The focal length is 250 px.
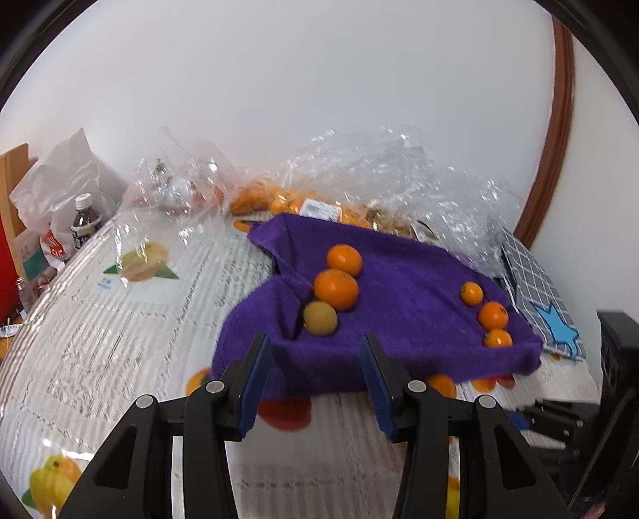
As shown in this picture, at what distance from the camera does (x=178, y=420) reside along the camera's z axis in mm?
61

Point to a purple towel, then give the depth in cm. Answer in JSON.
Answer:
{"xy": [399, 319], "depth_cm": 23.9}

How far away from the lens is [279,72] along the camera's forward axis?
0.32 metres

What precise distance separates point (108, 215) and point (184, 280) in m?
0.30

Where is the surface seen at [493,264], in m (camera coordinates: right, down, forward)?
(0.302, -0.021, 0.335)

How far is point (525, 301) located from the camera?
1.077 ft

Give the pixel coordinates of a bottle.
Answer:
(84, 224)

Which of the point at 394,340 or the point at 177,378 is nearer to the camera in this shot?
the point at 177,378

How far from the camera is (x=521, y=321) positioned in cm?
24.4

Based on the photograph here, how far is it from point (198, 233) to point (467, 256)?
0.40m

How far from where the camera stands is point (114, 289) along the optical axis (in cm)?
17.4

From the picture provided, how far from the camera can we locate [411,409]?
0.07 metres

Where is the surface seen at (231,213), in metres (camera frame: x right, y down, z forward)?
(-0.127, -0.096, 0.348)

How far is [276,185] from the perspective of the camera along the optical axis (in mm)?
373

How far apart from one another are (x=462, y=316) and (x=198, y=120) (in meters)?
0.53

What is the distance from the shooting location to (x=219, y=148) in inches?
15.30

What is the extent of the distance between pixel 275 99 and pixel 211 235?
10.98 inches

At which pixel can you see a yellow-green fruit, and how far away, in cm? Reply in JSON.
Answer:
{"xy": [320, 317], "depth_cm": 18.8}

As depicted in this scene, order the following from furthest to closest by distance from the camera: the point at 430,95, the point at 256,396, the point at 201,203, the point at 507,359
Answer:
the point at 430,95 > the point at 201,203 > the point at 507,359 > the point at 256,396

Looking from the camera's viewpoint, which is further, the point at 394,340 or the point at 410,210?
the point at 410,210
